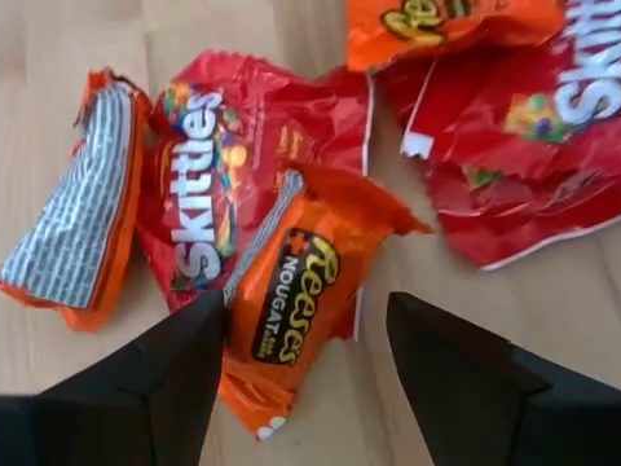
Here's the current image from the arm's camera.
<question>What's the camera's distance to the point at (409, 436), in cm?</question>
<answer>Approximately 11.2 cm.</answer>
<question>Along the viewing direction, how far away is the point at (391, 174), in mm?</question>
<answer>Approximately 130 mm.</answer>
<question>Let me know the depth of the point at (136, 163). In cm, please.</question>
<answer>12.0 cm from the camera.</answer>
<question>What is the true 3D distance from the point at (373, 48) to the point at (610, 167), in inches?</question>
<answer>The distance is about 2.6 in.</answer>
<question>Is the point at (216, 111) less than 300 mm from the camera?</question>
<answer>Yes.</answer>
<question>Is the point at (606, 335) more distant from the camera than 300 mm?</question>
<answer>No.</answer>
